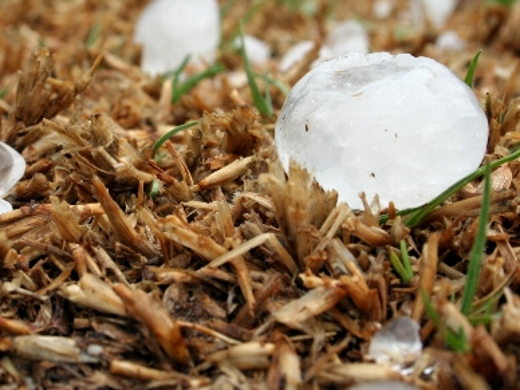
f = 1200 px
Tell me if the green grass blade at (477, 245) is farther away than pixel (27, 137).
no

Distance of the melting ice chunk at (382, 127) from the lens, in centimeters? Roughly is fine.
23 cm

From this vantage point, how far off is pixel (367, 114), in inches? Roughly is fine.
9 in

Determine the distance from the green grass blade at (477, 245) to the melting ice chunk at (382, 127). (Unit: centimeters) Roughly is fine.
3 cm

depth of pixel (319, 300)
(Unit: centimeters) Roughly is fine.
22 cm

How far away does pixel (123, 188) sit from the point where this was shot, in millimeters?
256 mm

